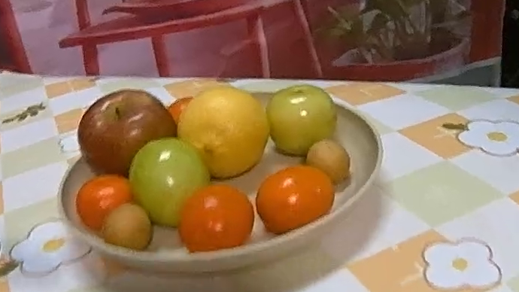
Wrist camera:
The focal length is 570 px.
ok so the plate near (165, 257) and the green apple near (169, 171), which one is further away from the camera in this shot The green apple
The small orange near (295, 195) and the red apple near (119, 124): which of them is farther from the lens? The red apple
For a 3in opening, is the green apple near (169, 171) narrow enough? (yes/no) Yes
